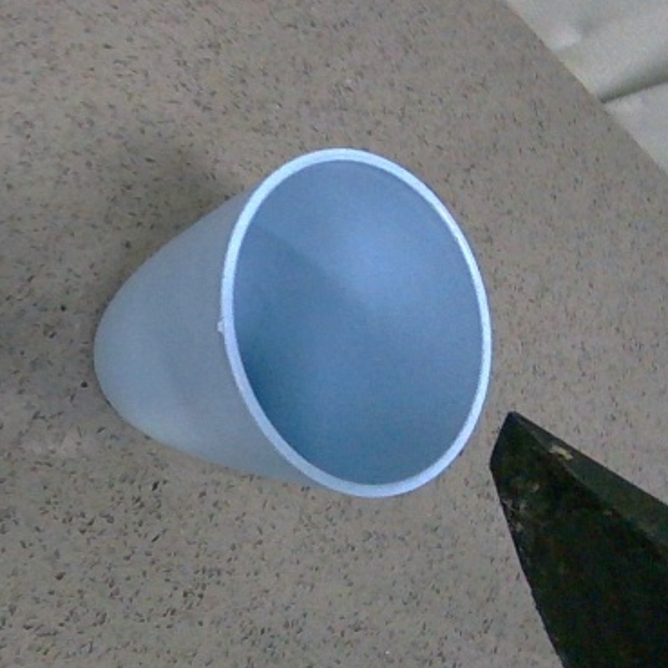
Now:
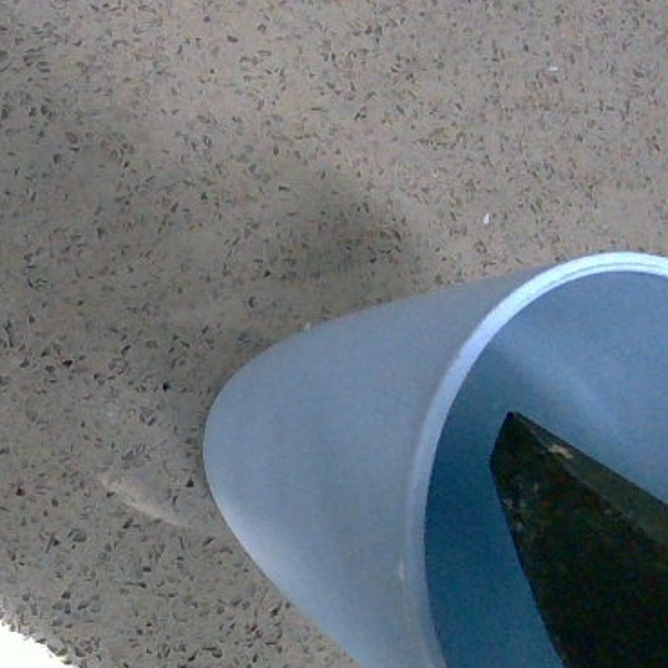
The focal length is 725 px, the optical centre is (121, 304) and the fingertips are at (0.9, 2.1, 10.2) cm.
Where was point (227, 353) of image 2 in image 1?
[110, 283]
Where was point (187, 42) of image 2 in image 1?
[72, 47]
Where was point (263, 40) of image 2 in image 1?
[130, 48]
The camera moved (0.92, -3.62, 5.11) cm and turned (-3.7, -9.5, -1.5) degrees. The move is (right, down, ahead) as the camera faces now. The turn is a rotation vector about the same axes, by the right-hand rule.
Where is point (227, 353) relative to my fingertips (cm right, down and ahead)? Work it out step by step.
In image 1: (110, 283)
Lens distortion: small
With the camera's turn undone = (110, 283) rotated by (3.7, 9.5, 1.5) degrees = (232, 237)
Shift in y = 237 - 353 = -116 px
Pixels from centre = 237 - 304 = -67 px
Depth = (focal length · move down - pixels from centre · move ahead) / shift = (725 · (-3.62) - (-67) · 5.11) / (-116) = (-2624.5 - (-342.37)) / (-116) = -2282.13 / (-116) = 19.7 cm
Right of the camera = (x - centre x) · depth / focal length = (227 - 121) · 19.7 / 725 = 2.9 cm
Down from the camera = (y - centre y) · depth / focal length = (353 - 304) · 19.7 / 725 = 1.3 cm
From the fingertips = (right, down, depth) - fingertips = (2.9, 1.3, 19.7) - (0.9, 2.1, 10.2) = (2.0, -0.8, 9.5) cm
Between the fingers? no
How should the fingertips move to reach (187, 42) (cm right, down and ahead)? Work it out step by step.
In image 1: (72, 47)
Lens distortion: small
With the camera's turn undone = (72, 47) rotated by (3.7, 9.5, 1.5) degrees = (200, -8)
Shift in y = -8 - 42 = -50 px
Pixels from centre = -8 - 304 = -312 px
Depth = (focal length · move down - pixels from centre · move ahead) / shift = (725 · (-3.62) - (-312) · 5.11) / (-50) = (-2624.5 - (-1594.32)) / (-50) = -1030.18 / (-50) = 20.6 cm
Right of the camera = (x - centre x) · depth / focal length = (187 - 121) · 20.6 / 725 = 1.9 cm
Down from the camera = (y - centre y) · depth / focal length = (42 - 304) · 20.6 / 725 = -7.4 cm
From the fingertips = (right, down, depth) - fingertips = (1.9, -7.4, 20.6) - (0.9, 2.1, 10.2) = (1.0, -9.5, 10.4) cm
Between the fingers? no
